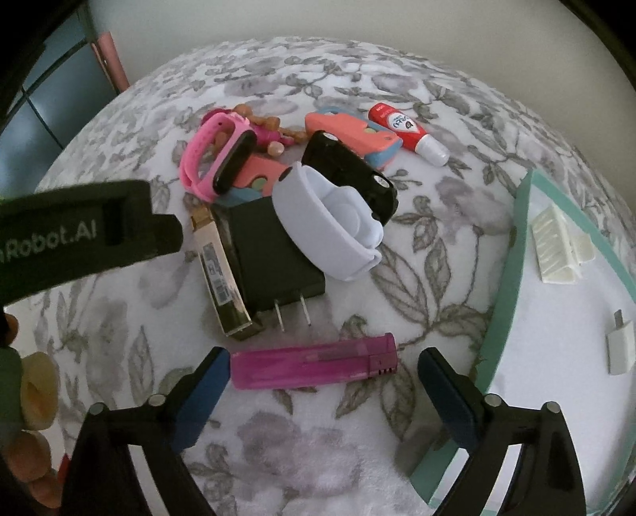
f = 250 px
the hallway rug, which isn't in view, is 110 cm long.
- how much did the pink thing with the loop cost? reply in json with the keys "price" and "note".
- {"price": null, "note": "can't tell the price from a photo"}
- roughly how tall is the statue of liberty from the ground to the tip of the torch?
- it's about 93 metres tall, counting the pedestal.
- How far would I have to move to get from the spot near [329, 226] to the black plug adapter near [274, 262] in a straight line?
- 3.1 centimetres
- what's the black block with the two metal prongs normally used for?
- plugging into an outlet to power or charge devices
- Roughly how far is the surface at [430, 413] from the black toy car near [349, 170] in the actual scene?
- 13.8 centimetres
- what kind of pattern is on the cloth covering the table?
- it has a grey floral print with leaves and blossoms on a pale background.
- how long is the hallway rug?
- 110 cm
